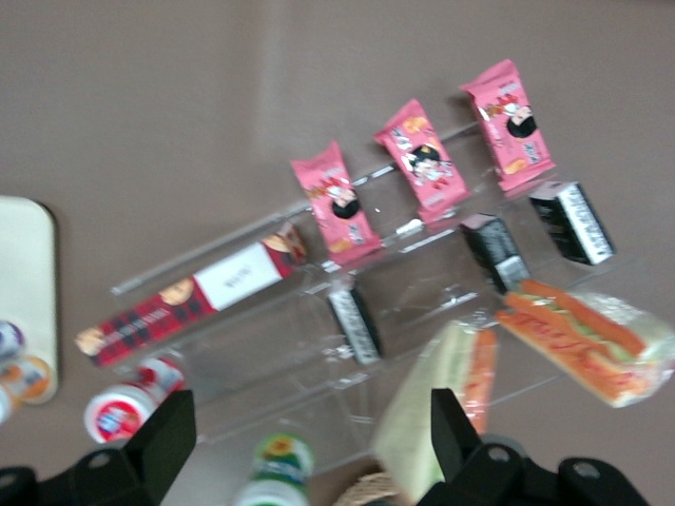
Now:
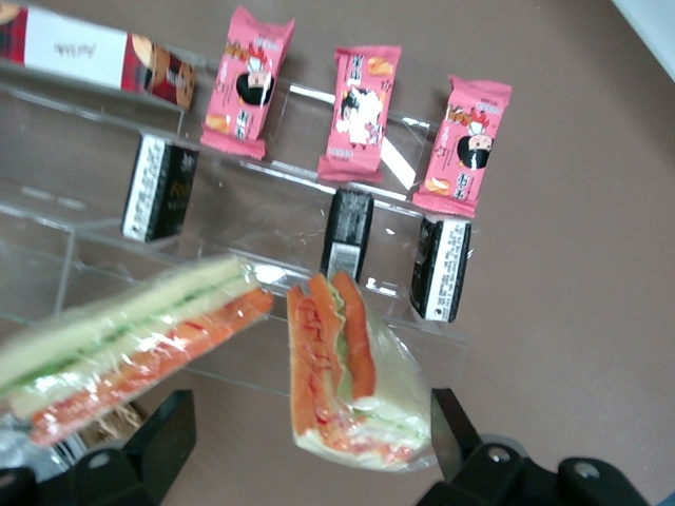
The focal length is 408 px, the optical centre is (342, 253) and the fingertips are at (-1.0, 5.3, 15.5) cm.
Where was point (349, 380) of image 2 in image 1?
[618, 347]
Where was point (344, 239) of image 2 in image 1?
[502, 258]
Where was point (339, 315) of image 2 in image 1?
[559, 311]
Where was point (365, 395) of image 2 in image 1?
[641, 350]
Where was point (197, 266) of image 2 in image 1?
[441, 348]
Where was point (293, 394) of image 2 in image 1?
[583, 380]
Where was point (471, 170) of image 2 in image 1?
[529, 137]
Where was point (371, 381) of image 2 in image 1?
[634, 337]
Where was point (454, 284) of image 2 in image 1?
[598, 228]
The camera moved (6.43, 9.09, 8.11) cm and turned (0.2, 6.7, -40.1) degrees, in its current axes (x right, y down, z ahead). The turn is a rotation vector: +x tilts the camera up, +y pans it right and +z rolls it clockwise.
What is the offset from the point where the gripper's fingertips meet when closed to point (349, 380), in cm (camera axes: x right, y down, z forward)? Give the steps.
In image 1: (618, 347)
Lens distortion: small
Corrected for the turn = (618, 347) rotated by (-0.2, -6.7, 40.1) degrees = (441, 475)
Disparity in y = 475 - 380 = 95 px
Pixels from centre = 475 - 253 = 222 px
Depth = (focal length * move down - pixels from centre * move ahead) / disparity = (408 * 9.09 - 222 * 8.11) / 95 = (3708.72 - 1800.42) / 95 = 1908.3 / 95 = 20.1 cm
Right of the camera = (x - centre x) * depth / focal length = (349 - 342) * 20.1 / 408 = 0.3 cm
Down from the camera = (y - centre y) * depth / focal length = (380 - 253) * 20.1 / 408 = 6.3 cm
Offset = (right, down, depth) - fingertips = (0.3, 6.3, 20.1) - (-1.0, 5.3, 15.5) = (1.3, 1.0, 4.6) cm
If I closed now, would that point be between the fingertips? no
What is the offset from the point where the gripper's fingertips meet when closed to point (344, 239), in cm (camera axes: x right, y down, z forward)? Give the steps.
In image 1: (502, 258)
Lens distortion: small
Corrected for the turn = (502, 258) rotated by (-0.2, -6.7, 40.1) degrees = (413, 342)
Disparity in y = 342 - 239 = 103 px
Pixels from centre = 342 - 253 = 89 px
Depth = (focal length * move down - pixels from centre * move ahead) / disparity = (408 * 9.09 - 89 * 8.11) / 103 = (3708.72 - 721.79) / 103 = 2986.93 / 103 = 29.0 cm
Right of the camera = (x - centre x) * depth / focal length = (344 - 342) * 29.0 / 408 = 0.1 cm
Down from the camera = (y - centre y) * depth / focal length = (239 - 253) * 29.0 / 408 = -1.0 cm
Offset = (right, down, depth) - fingertips = (0.1, -1.0, 29.0) - (-1.0, 5.3, 15.5) = (1.1, -6.3, 13.5) cm
If I closed now, would that point be between the fingertips? no
